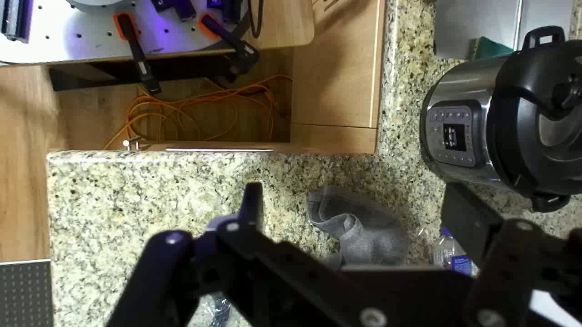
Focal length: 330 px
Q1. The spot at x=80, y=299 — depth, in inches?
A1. I'd estimate 20.6 in.

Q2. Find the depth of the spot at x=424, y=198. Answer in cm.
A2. About 69.8 cm from the camera.

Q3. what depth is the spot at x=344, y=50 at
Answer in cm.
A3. About 87.8 cm.

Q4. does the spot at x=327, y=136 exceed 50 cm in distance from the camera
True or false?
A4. true

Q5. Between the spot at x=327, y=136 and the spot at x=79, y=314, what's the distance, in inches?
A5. Approximately 27.9 in.

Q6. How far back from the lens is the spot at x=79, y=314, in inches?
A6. The spot at x=79, y=314 sits about 20.7 in away.

